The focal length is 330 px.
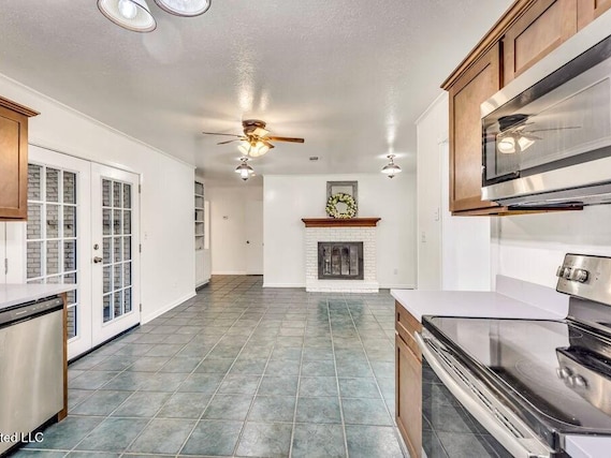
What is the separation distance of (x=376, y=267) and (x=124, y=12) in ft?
20.2

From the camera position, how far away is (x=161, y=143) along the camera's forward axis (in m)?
4.35

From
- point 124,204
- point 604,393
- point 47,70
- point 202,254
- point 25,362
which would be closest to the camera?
point 604,393

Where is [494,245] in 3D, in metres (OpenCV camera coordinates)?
(1.17, 0.10, 2.12)

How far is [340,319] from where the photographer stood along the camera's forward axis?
15.7 ft

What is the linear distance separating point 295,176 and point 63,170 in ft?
15.1

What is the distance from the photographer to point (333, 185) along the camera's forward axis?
7120mm

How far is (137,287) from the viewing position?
4294mm

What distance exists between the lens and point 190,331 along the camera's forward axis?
4.13 meters

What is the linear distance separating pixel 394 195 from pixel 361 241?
124cm

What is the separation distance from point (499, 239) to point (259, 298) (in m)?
4.62

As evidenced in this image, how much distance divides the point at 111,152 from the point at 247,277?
5308 millimetres

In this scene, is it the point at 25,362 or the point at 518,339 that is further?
the point at 25,362

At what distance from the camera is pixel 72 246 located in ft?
10.5

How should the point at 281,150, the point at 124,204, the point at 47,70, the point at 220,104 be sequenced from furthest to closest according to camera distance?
1. the point at 281,150
2. the point at 124,204
3. the point at 220,104
4. the point at 47,70

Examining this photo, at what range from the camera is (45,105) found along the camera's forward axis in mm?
2789

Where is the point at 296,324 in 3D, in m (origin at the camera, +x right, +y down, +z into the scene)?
(-0.12, 1.30, 4.50)

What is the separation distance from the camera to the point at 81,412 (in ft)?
7.59

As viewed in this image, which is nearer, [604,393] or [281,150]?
[604,393]

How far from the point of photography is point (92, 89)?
2.61 m

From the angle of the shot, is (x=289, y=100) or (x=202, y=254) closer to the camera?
(x=289, y=100)

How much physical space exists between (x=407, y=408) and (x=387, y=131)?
301 cm

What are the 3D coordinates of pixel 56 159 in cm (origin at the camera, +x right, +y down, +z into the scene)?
(-229, -64, 295)
